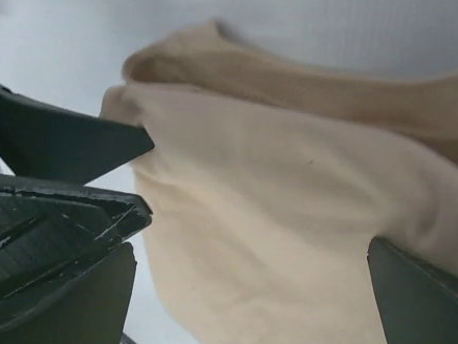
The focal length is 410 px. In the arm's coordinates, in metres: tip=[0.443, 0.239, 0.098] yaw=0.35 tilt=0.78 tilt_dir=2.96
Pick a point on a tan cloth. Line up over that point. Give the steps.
Tan cloth: pixel (282, 163)
Where the gripper would land: (327, 198)
Error right in the image ≈ -0.028 m
Error up in the image ≈ 0.008 m
Image right, in the arm's axes = (cos(yaw), sin(yaw)) = (cos(0.35), sin(0.35)) = (0.939, 0.343)
Image up, in the arm's axes = (-sin(yaw), cos(yaw)) = (-0.343, 0.939)
Move = error right × image right + error up × image up = -0.028 × (0.939, 0.343) + 0.008 × (-0.343, 0.939) = (-0.029, -0.002) m
Target = tip + move = (0.443, 0.239) + (-0.029, -0.002) = (0.414, 0.237) m
Distance to move = √((-0.029)² + (-0.002)²) = 0.029 m
Lined up already (within 0.02 m)? 0.029 ≥ 0.02, so no
